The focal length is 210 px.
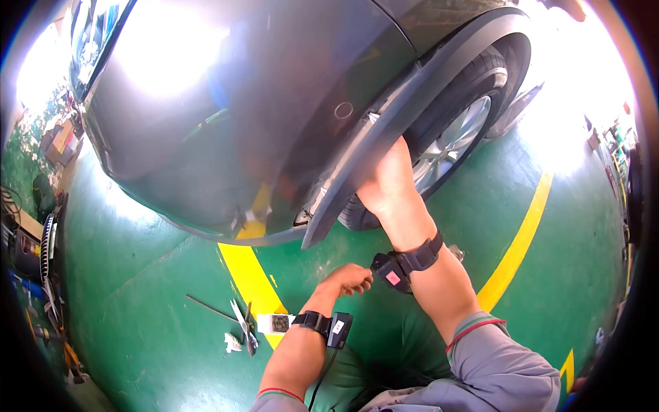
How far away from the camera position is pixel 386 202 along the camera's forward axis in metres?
0.25

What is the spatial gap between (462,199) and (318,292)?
0.79 metres

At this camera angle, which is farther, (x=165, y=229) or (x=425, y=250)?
(x=165, y=229)

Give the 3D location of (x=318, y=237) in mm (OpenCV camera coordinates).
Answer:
(-5, 67, 339)

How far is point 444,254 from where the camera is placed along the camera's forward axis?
25.2 centimetres

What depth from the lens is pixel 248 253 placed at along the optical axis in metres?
0.74

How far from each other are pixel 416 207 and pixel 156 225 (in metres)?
1.07

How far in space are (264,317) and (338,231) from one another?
1.329ft

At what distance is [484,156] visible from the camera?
910 mm

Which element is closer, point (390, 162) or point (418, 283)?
point (390, 162)

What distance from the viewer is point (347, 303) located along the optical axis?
651 millimetres

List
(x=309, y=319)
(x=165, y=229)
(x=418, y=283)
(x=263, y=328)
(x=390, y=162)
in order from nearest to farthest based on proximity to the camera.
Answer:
1. (x=390, y=162)
2. (x=418, y=283)
3. (x=309, y=319)
4. (x=263, y=328)
5. (x=165, y=229)

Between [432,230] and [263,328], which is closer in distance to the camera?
[432,230]

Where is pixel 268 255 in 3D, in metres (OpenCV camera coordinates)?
(-0.199, 0.221, 0.751)

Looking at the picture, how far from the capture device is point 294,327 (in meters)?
0.32

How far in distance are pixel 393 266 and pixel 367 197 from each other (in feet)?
0.32

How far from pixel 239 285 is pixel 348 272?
47.7 centimetres

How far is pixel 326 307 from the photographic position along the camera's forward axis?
14.31 inches

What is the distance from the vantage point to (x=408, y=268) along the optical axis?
26.2 cm

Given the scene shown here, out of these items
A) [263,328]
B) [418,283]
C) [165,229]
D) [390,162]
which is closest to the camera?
[390,162]

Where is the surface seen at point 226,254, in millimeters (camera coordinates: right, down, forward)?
(-371, 225, 736)

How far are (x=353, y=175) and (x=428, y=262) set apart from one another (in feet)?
0.51

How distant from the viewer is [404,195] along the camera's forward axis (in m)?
0.24
